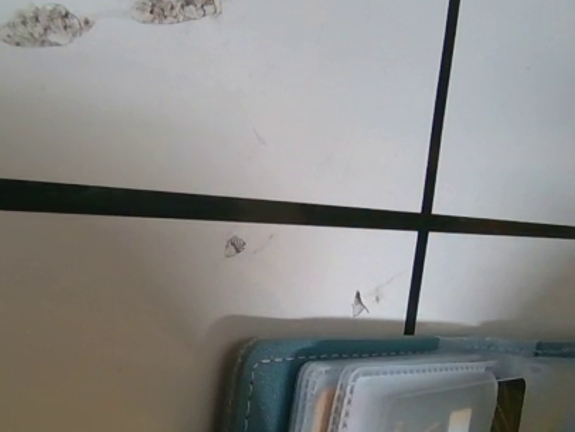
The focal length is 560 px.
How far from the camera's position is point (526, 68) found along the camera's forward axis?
147 mm

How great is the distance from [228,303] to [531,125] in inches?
3.99

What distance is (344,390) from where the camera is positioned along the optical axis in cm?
10.3

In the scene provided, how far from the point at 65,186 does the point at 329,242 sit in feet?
0.168

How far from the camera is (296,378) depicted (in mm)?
97

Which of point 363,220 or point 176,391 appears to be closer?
point 176,391

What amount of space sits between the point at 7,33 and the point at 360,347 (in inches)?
3.17

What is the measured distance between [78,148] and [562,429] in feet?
0.572

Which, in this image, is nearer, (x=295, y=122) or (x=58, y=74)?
(x=58, y=74)

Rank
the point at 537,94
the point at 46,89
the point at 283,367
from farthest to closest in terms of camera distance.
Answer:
the point at 537,94 → the point at 283,367 → the point at 46,89

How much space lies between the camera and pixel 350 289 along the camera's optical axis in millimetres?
112

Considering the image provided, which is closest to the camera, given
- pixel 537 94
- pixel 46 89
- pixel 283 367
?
pixel 46 89

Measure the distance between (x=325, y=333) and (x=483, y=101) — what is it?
68 mm

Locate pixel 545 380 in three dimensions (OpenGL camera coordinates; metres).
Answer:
(0.075, -0.048, -0.166)

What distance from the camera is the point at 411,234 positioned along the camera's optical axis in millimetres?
123

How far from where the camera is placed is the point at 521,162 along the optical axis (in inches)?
5.95

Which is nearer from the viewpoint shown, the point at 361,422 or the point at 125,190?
the point at 125,190

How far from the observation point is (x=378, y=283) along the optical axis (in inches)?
4.64

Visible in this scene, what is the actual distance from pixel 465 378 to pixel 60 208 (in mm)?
101

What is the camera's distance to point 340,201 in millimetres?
107

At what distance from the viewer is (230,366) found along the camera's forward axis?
9.3 centimetres

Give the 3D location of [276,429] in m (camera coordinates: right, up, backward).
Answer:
(-0.002, -0.037, -0.096)

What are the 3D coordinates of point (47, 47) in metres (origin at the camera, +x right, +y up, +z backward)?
(-0.030, 0.021, -0.069)
